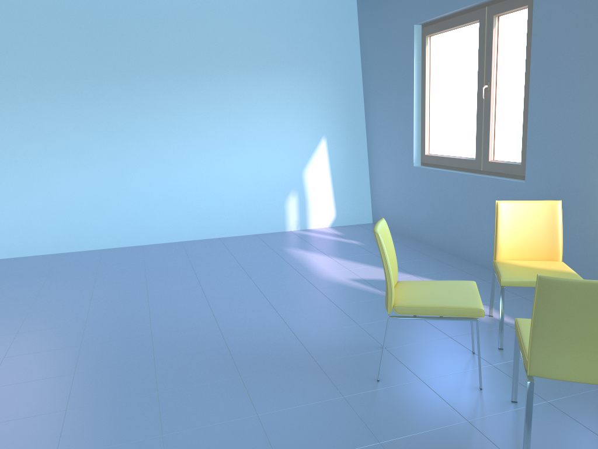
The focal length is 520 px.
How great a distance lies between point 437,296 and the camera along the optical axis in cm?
238

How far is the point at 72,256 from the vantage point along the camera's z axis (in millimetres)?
4936

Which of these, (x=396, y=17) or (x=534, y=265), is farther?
(x=396, y=17)

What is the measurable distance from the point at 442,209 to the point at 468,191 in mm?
410

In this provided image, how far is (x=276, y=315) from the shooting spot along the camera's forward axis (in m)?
3.25

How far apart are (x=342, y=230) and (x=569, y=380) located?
394cm

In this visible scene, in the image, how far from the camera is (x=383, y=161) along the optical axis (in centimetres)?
549

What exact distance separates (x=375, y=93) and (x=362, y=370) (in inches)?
145

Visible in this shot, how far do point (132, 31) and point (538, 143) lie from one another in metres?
3.83

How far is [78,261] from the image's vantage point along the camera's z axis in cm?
478

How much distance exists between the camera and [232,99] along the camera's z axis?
536cm

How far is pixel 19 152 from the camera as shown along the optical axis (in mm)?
4850

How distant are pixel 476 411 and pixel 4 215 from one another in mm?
4570

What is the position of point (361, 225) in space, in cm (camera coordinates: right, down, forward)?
(70, 2, 576)

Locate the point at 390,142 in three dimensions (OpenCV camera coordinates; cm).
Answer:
(94, -84, 528)

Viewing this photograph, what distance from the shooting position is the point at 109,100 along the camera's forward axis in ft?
16.4

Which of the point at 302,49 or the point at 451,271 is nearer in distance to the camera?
the point at 451,271

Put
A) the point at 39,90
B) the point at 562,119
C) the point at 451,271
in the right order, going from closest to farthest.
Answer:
the point at 562,119 → the point at 451,271 → the point at 39,90

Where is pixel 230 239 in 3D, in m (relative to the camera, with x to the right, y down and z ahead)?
(-0.71, 0.15, 5.38)

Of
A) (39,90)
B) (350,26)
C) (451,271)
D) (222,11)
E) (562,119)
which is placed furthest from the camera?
(350,26)

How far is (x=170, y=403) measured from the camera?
229cm

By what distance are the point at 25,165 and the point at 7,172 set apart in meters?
0.17

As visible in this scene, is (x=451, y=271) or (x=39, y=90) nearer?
(x=451, y=271)
